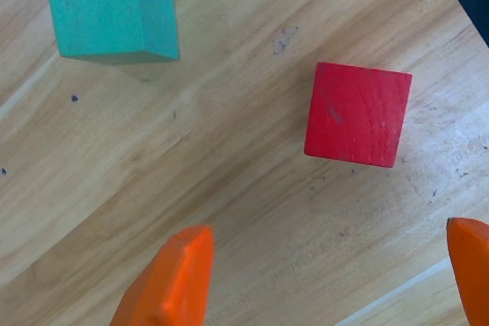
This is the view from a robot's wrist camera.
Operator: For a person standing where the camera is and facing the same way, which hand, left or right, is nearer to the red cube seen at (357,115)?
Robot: right
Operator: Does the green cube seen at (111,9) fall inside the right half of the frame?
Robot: no
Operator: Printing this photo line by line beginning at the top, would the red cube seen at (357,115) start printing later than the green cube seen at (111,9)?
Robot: yes
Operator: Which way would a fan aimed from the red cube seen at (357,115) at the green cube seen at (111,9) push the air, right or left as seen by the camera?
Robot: left
